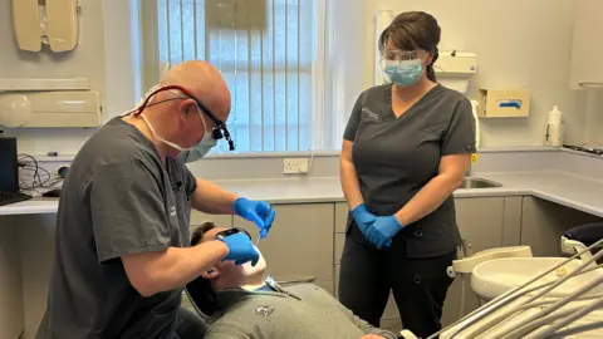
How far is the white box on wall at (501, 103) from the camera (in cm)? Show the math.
Edges: (478, 102), (530, 103)
True size ≈ 28.5 cm
Apparent size = √((530 - 478)² + (103 - 102)²) = 52 px
Focal length ≈ 610 px
Distance from the camera = focal length × true size / apparent size = 610 × 28.5 / 52 = 334.3 cm
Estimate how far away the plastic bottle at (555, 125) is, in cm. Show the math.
Edges: (556, 105), (553, 146)
True size ≈ 22.8 cm
Apparent size = √((556 - 553)² + (146 - 105)²) = 41 px
Distance from the camera = focal length × true size / apparent size = 610 × 22.8 / 41 = 339.2 cm
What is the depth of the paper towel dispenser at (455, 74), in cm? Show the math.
Edges: (455, 49), (455, 90)
True size ≈ 21.4 cm
Apparent size = 90 - 49 = 41 px
Distance from the camera = focal length × true size / apparent size = 610 × 21.4 / 41 = 318.4 cm
